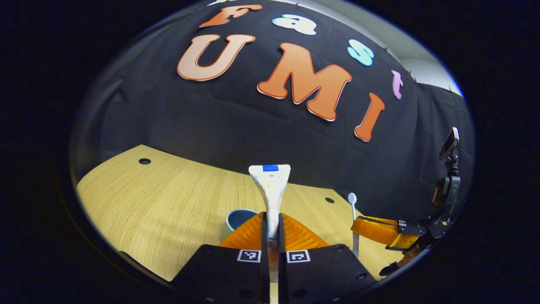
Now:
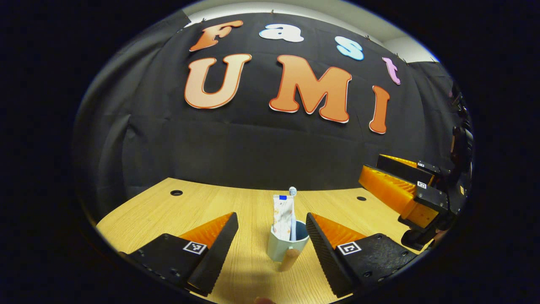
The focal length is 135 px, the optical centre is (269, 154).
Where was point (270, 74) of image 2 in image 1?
[267, 58]
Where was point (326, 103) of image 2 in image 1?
[316, 97]
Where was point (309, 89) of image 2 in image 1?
[302, 80]
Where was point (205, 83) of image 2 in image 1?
[200, 56]
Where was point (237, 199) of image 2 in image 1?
[203, 177]
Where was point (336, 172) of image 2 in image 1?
[309, 168]
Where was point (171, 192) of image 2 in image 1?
[139, 160]
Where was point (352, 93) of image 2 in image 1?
[346, 95]
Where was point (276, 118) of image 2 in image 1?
[261, 101]
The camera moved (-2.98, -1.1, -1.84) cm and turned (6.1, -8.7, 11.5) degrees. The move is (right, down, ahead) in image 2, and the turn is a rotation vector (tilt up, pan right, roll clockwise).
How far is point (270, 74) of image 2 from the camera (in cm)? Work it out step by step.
In image 1: (267, 58)
Lens distortion: too large to triangulate
Estimated depth ≈ 52.9 cm
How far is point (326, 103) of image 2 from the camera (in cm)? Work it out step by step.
In image 1: (316, 97)
Lens distortion: too large to triangulate
Estimated depth ≈ 57.7 cm
